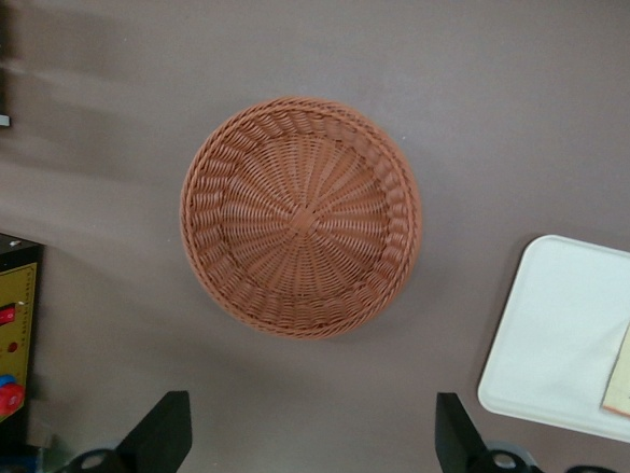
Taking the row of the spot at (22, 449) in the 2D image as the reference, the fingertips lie above it.
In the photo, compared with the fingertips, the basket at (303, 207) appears higher.
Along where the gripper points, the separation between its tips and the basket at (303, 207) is 15.4 inches.
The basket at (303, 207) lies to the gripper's left.
